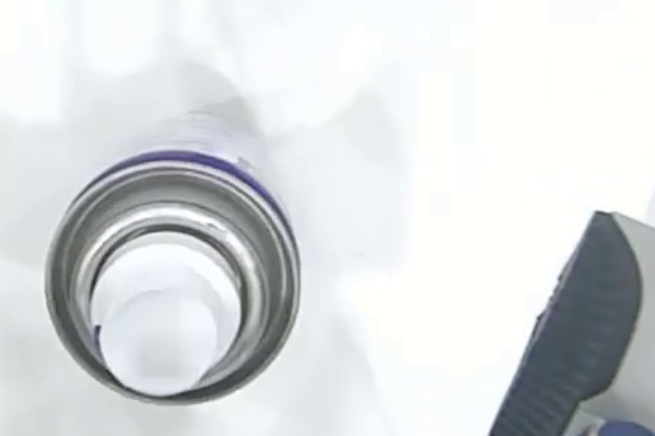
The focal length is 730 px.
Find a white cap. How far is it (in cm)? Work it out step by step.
Location: (162, 294)
Opposite edges: (108, 367), (218, 257)
Size in the image = √((218 - 108)² + (367 - 257)²) = 156 px
Actual size ≈ 2.3 cm
Depth = focal length · actual size / size in the image = 730 · 2.3 / 156 = 10.8 cm
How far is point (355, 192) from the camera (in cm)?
21.3
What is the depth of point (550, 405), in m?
0.087
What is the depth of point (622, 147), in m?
0.208
